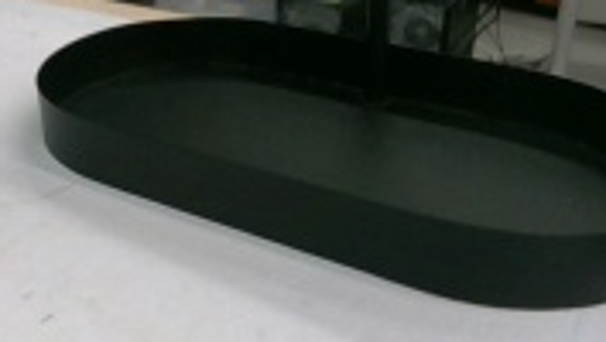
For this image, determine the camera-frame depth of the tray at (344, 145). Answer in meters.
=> Depth: 0.366 m.
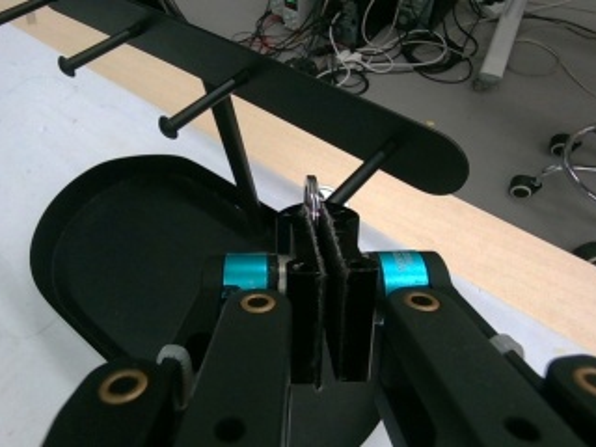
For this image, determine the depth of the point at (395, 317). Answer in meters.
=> Depth: 0.068 m.
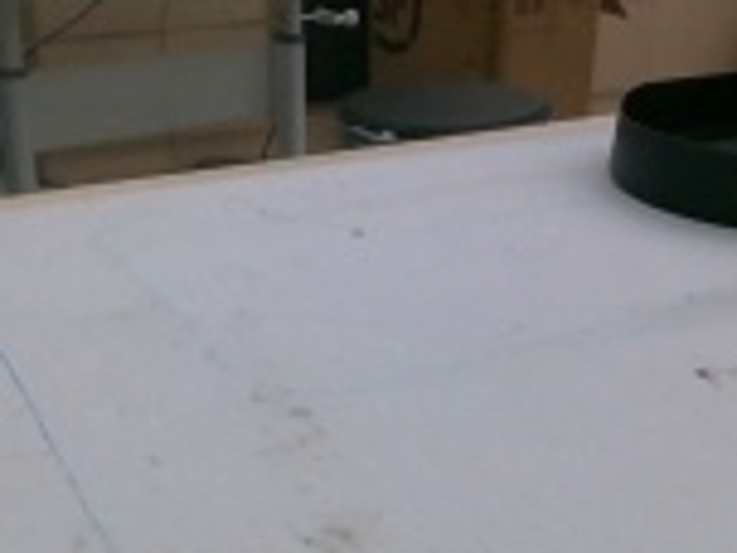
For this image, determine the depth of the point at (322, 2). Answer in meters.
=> Depth: 2.241 m.
